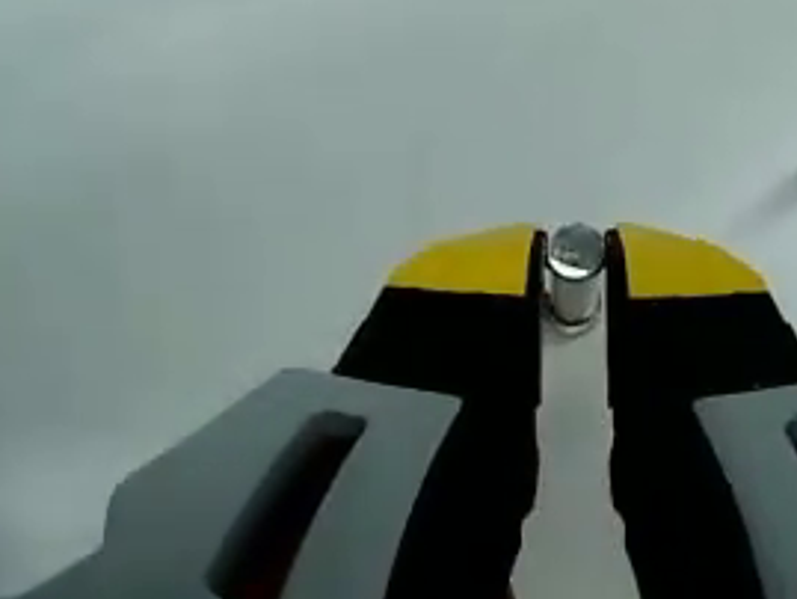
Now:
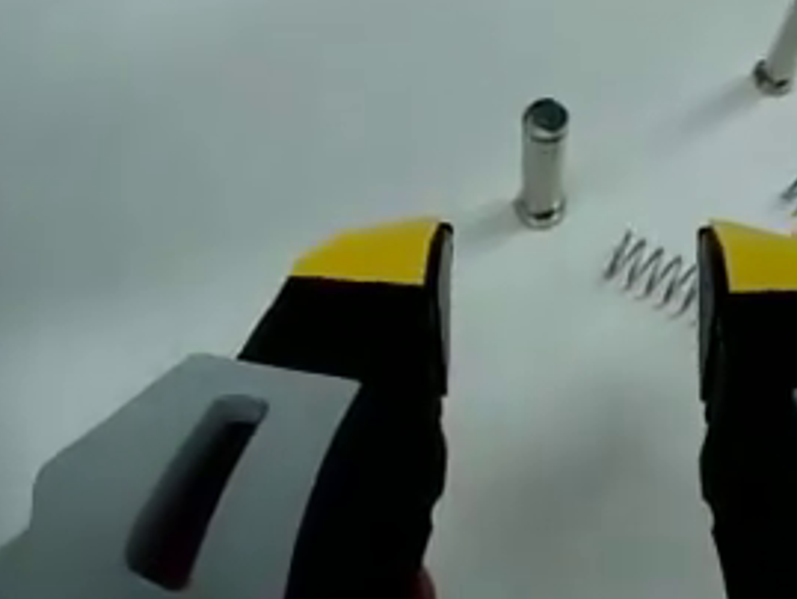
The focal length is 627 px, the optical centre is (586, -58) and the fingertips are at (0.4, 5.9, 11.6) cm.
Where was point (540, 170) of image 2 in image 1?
[566, 294]
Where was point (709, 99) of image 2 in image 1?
[777, 182]
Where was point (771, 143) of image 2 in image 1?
out of view
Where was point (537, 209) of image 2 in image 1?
[568, 317]
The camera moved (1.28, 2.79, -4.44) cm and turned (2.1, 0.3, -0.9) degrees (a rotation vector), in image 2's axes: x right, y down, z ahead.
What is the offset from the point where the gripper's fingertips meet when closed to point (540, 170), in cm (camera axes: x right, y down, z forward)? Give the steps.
Match in image 1: (566, 294)
Lens distortion: too large to triangulate
Depth by eye ~ 16.2 cm
Right of the camera ~ -1.2 cm
Down from the camera ~ 6.2 cm
Offset = (right, down, depth) - fingertips = (-1.2, 6.2, 16.2) - (0.4, 5.9, 11.6) = (-1.6, 0.3, 4.6) cm
Between the fingers? no
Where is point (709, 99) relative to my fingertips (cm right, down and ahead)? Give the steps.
Match in image 1: (777, 182)
Lens distortion: too large to triangulate
Depth by eye ~ 22.9 cm
Right of the camera ~ 4.7 cm
Down from the camera ~ 5.9 cm
Offset = (right, down, depth) - fingertips = (4.7, 5.9, 22.9) - (0.4, 5.9, 11.6) = (4.3, 0.0, 11.3) cm
Between the fingers? no
